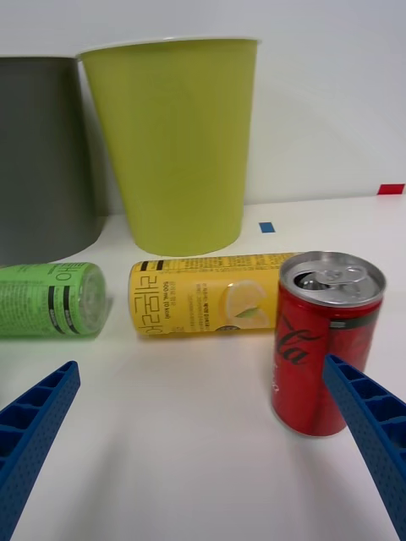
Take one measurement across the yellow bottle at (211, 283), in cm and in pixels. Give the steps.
Physical size: about 6.1 cm
Edge pixels: (210, 257), (214, 330)
Apparent size = sqrt((214 - 210)^2 + (330 - 257)^2) = 73 px
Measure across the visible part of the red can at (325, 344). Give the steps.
Physical size: about 11.1 cm
Edge pixels: (317, 435), (335, 253)
Apparent size = sqrt((335 - 317)^2 + (435 - 253)^2) = 183 px
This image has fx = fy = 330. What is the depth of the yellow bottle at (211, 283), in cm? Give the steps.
Distance from the camera = focal length * physical size / apparent size = 330 * 6.1 / 73 = 27.6 cm
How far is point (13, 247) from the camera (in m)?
0.411
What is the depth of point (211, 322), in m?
0.268
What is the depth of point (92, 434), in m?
0.216
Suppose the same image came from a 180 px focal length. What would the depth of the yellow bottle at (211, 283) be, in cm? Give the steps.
Distance from the camera = focal length * physical size / apparent size = 180 * 6.1 / 73 = 15.0 cm
